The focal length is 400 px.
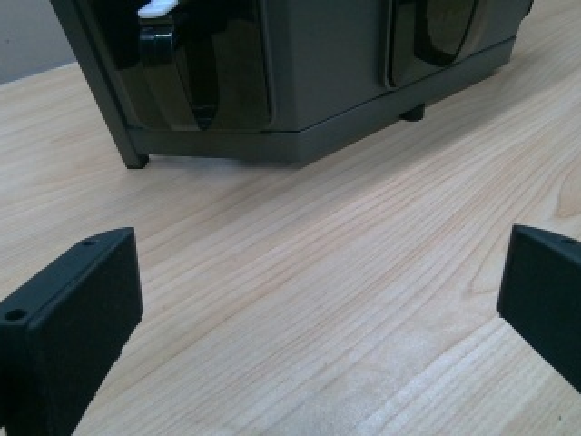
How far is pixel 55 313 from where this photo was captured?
0.062 metres

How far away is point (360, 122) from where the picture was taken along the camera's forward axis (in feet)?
0.823

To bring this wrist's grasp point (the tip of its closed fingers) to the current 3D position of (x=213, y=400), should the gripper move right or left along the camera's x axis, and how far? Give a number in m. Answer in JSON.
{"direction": "left", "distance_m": 0.033}

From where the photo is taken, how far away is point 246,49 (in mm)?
186

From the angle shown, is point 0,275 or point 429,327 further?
point 0,275

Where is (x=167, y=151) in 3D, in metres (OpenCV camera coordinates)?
(-0.078, -0.042, 0.249)

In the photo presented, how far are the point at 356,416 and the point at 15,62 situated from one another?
1.465 meters

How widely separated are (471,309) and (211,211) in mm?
138

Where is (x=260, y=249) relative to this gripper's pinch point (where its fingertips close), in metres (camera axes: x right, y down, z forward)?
(-0.021, 0.008, 0.083)

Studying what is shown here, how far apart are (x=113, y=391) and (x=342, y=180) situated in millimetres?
158

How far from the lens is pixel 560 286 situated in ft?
0.258

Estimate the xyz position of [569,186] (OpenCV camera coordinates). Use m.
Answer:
(0.149, -0.017, 0.215)

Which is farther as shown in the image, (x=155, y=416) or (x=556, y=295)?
(x=155, y=416)

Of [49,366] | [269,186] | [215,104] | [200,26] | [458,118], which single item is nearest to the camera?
[49,366]

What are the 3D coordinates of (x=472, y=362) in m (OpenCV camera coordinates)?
(0.066, 0.052, 0.145)

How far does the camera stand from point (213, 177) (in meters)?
0.248

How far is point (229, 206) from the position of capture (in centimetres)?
22.4

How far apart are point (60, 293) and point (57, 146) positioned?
280 mm

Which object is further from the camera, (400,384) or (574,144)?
(574,144)

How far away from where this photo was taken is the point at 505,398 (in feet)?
0.440

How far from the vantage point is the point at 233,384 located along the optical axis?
144 millimetres

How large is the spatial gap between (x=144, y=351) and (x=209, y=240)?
2.56 inches

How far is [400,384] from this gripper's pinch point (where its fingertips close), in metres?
0.067

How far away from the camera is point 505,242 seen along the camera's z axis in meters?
0.188

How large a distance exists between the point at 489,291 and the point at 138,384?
0.479ft

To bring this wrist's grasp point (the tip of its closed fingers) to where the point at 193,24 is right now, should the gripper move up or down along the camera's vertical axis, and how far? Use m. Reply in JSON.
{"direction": "up", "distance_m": 0.095}

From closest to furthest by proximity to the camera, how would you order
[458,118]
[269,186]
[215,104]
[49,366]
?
[49,366], [215,104], [269,186], [458,118]
